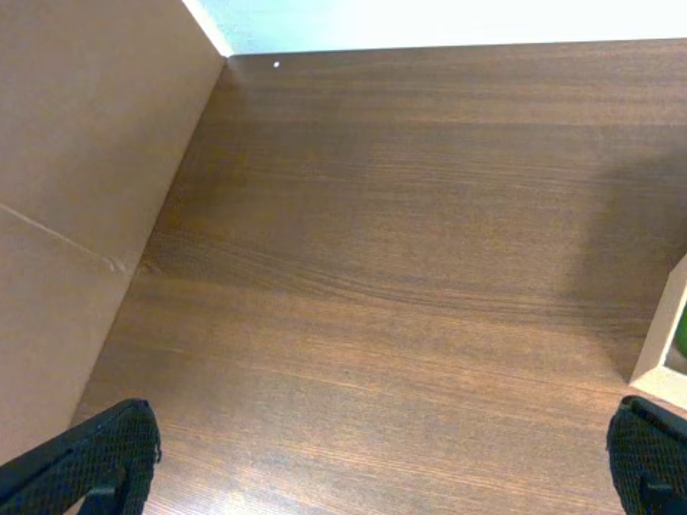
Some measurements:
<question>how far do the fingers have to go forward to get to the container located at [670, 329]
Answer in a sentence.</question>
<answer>Ignoring sideways offset, the container located at [670, 329] is ahead of the fingertips along the tool axis by 26.1cm.</answer>
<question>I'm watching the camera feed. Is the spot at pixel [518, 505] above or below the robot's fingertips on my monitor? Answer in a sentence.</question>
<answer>In the shot, the spot at pixel [518, 505] is below the robot's fingertips.</answer>
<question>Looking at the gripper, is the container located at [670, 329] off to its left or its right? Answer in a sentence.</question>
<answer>Compared with the jaws, the container located at [670, 329] is off to the right.</answer>
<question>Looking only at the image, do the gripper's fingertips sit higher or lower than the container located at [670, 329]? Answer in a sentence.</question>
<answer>The gripper's fingertips are lower in the image.</answer>
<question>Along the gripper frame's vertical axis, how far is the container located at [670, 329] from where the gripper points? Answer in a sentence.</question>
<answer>The gripper's vertical error to the container located at [670, 329], expressed in its own frame, is 15.8cm down.</answer>
